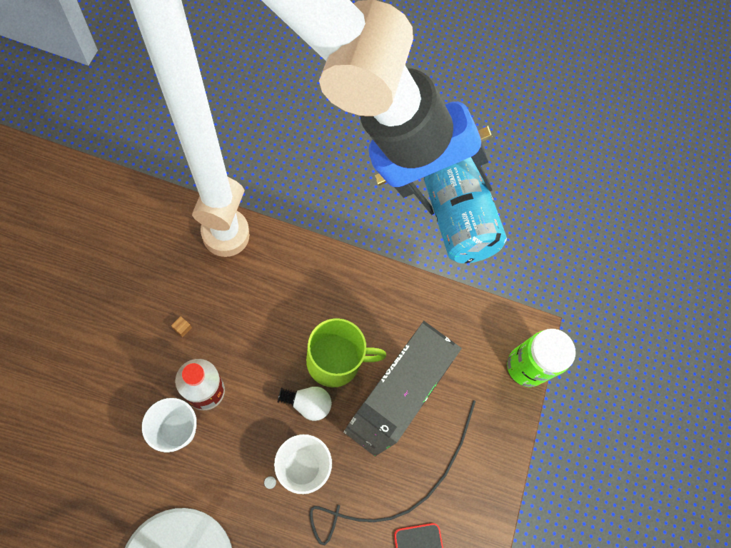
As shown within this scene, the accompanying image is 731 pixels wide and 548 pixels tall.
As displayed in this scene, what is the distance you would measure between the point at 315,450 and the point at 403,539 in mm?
189

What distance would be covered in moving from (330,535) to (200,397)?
28.9 cm

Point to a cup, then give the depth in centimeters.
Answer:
(169, 424), 100.4 centimeters

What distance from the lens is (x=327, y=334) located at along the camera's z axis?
3.500ft

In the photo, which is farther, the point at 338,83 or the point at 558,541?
the point at 558,541

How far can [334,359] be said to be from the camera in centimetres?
106.9

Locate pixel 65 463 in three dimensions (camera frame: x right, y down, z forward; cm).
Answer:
(-45.3, 28.6, 97.3)

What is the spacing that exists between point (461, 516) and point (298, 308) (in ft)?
1.393

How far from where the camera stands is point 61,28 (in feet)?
6.059

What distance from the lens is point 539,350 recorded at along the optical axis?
0.982m

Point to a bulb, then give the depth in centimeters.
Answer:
(308, 402), 99.4 centimeters

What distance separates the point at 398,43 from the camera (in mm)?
506

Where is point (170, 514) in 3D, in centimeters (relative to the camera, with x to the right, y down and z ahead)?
(-28.6, 35.4, 94.8)

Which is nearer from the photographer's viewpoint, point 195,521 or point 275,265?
point 195,521

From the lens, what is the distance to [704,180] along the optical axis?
209.3 cm

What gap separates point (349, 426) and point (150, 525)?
12.75 inches

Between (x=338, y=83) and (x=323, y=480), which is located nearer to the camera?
(x=338, y=83)

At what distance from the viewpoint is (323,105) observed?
203.0 cm

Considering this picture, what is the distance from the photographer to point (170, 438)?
99.8cm
